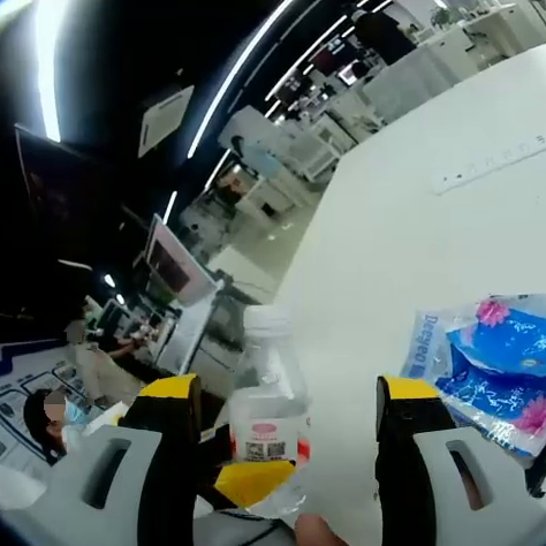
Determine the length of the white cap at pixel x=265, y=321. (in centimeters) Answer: 2.9 centimeters.
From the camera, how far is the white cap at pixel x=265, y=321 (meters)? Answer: It's about 0.143 meters away.
